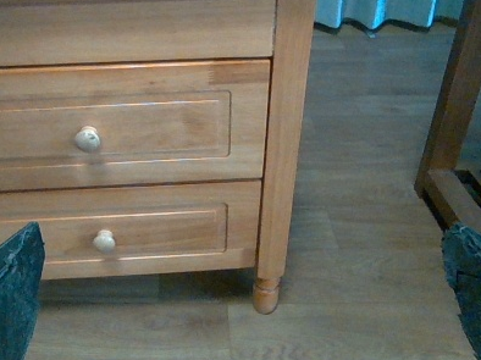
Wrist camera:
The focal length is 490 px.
The left/right gap between the gripper fingers and the drawer located at (79, 140) measures 125 millimeters left.
For the fingertips to be even with the drawer located at (79, 140), the arm must advance 339 millimeters.
